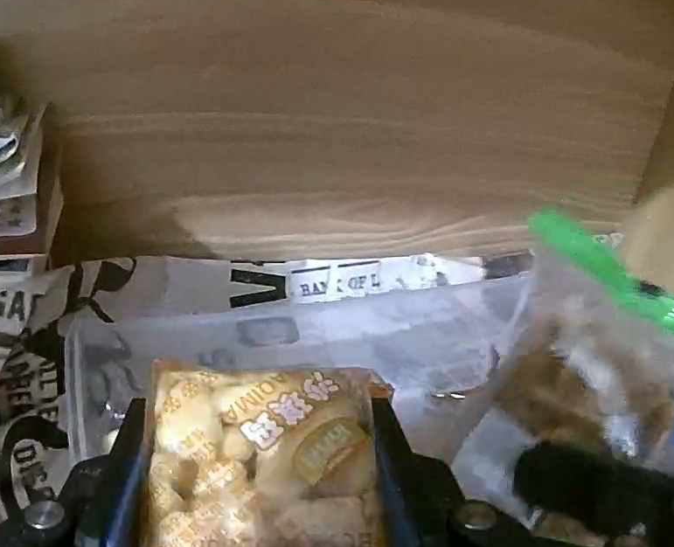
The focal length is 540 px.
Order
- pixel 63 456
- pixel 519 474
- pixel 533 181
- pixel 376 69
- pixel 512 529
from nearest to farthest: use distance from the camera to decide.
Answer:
pixel 512 529 < pixel 519 474 < pixel 63 456 < pixel 376 69 < pixel 533 181

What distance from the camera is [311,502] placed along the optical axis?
90mm

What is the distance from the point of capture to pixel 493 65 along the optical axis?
34.5cm

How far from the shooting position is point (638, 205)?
47.4cm

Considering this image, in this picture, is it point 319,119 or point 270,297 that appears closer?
point 319,119

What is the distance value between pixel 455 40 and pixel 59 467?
33.8 centimetres

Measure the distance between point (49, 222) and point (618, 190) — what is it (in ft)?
1.56

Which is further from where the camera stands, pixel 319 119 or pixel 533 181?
pixel 533 181

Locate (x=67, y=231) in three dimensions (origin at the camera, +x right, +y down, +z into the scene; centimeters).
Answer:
(-16.6, -2.7, 30.3)

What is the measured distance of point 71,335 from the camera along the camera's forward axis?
196mm

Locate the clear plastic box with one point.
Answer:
(174,337)

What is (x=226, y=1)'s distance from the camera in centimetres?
26.2

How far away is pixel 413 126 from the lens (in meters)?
0.35

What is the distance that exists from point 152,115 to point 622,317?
0.26 meters

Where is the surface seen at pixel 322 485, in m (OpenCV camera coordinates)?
(-0.002, 0.038, 0.092)

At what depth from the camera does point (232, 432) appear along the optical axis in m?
0.10

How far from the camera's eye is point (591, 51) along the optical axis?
36.3cm

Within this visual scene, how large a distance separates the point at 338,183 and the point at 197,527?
0.29 meters
